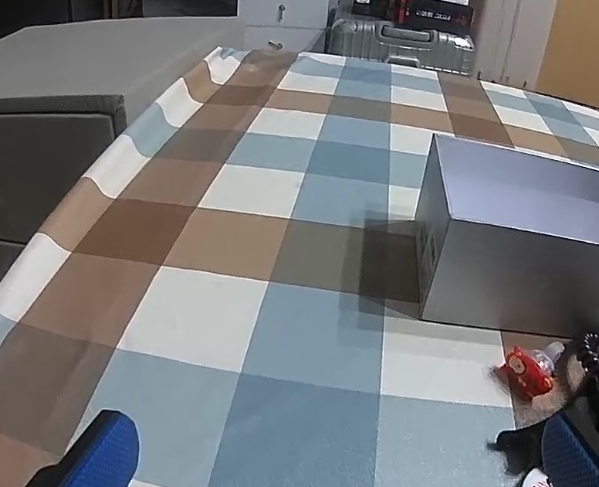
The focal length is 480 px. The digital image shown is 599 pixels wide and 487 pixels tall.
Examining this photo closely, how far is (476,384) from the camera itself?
20.6 centimetres

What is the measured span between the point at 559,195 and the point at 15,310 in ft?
1.11

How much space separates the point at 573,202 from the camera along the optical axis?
0.924 ft

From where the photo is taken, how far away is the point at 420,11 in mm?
1349

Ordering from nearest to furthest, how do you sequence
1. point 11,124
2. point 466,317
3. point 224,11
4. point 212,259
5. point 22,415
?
point 22,415 < point 466,317 < point 212,259 < point 11,124 < point 224,11

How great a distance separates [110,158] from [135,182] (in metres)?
0.03

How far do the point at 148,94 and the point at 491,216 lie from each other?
307 millimetres

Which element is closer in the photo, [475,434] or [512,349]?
[475,434]

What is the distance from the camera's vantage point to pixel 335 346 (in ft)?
0.73

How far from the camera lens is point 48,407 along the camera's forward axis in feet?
0.60

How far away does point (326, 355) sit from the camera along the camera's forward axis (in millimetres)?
218

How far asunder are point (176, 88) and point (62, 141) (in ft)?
0.41

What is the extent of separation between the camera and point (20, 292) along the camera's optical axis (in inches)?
9.21

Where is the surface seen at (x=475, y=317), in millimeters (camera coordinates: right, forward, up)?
(90, 232, -37)

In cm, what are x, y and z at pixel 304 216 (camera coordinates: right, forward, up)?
(0.3, 31.0, 1.7)

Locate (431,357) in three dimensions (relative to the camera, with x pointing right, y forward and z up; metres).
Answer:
(0.063, 0.218, -0.055)

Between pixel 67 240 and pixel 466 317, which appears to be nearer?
pixel 466 317

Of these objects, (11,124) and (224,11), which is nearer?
(11,124)

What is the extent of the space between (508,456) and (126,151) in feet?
1.09

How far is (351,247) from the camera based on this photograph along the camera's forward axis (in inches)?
11.22

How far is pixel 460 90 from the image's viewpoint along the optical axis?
567 millimetres

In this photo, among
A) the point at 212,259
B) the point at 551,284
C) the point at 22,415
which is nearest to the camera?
the point at 22,415

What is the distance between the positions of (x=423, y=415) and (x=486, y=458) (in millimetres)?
34
